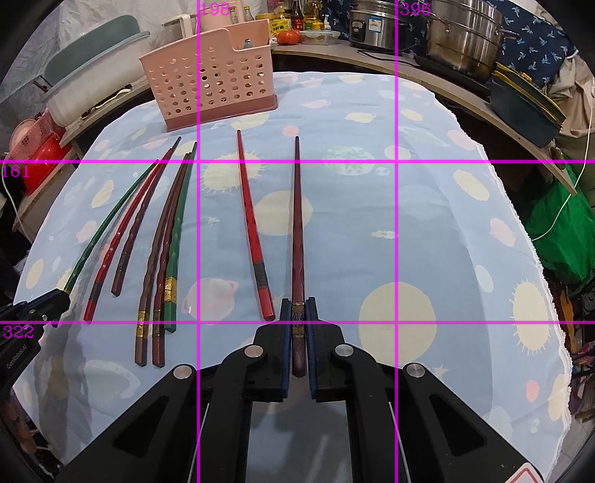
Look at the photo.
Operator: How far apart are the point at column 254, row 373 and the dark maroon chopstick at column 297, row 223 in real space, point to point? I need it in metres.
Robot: 0.125
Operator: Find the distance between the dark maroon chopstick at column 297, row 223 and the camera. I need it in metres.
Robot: 0.174
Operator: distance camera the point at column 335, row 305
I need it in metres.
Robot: 0.140
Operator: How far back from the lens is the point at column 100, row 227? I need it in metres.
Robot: 0.186
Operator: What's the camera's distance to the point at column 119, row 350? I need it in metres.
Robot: 0.124
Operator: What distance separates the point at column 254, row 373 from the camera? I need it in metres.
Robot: 0.064
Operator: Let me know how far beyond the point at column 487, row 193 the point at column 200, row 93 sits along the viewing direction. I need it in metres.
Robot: 0.066
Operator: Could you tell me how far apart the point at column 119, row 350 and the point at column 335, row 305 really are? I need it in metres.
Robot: 0.166
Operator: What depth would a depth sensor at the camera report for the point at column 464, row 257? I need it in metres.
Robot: 0.145
